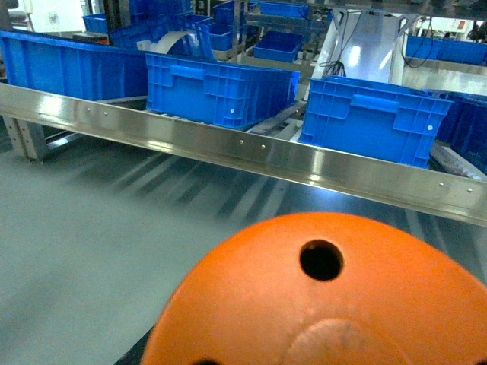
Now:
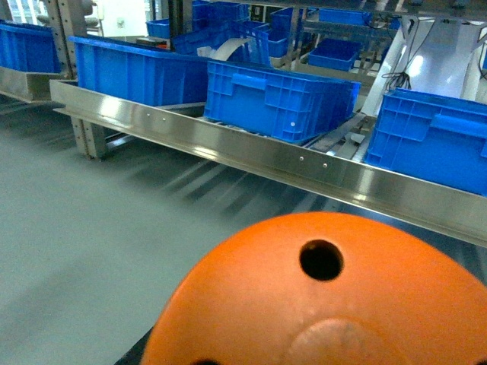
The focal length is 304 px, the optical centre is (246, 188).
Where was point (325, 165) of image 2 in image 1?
[263, 146]
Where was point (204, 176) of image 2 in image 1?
[155, 169]
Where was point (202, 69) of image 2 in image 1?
[141, 62]
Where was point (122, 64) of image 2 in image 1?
[55, 58]
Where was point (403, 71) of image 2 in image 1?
[338, 60]
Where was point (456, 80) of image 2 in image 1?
[384, 67]
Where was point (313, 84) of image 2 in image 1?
[248, 72]
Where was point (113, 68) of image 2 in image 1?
[46, 62]
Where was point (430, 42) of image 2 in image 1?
[359, 33]
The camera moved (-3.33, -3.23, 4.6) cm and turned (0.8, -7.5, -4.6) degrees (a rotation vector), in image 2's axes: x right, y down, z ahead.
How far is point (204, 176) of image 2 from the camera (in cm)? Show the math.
Match in image 1: (155, 169)
Lens distortion: small
Without the rotation = (155, 169) rotated by (-0.8, 7.5, 4.6) degrees = (199, 168)
Disparity in y = 168 - 176 = -8 px, too small to triangulate
Depth ≈ 133.8 cm
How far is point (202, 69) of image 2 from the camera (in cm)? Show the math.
Match in image 1: (141, 62)
Lens distortion: small
Without the rotation = (141, 62) rotated by (-0.8, 7.5, 4.6) degrees = (194, 65)
Disparity in x = 194 - 202 = -8 px, too small to triangulate
Depth ≈ 103.6 cm
